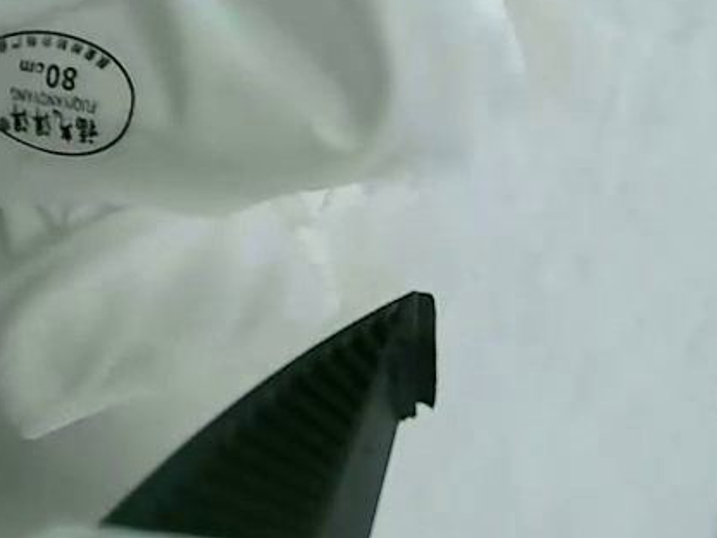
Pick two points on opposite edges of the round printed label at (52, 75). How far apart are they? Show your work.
Actual size ≈ 2.6 cm
Edges: (34, 149), (63, 33)
Size in pixels = √((63 - 34)² + (149 - 33)²) = 120 px
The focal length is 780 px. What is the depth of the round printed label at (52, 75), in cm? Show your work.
Distance = focal length · actual size / size in pixels = 780 · 2.6 / 120 = 16.9 cm
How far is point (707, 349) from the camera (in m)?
0.198
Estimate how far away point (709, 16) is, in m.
0.183
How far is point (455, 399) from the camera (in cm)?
19.4
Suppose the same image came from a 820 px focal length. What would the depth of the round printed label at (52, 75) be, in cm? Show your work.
Distance = focal length · actual size / size in pixels = 820 · 2.6 / 120 = 17.8 cm
